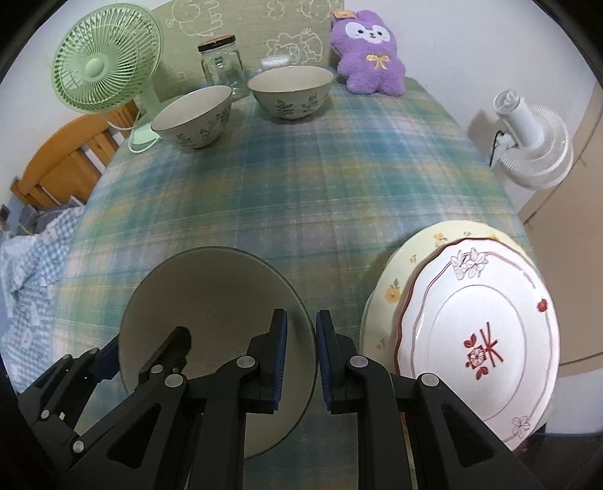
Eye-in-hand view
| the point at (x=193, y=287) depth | 14.1 cm |
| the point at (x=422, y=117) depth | 30.8 cm |
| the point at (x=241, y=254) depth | 13.2 cm |
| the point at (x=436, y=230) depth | 16.3 cm |
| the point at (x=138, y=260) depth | 22.6 cm |
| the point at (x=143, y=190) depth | 28.0 cm |
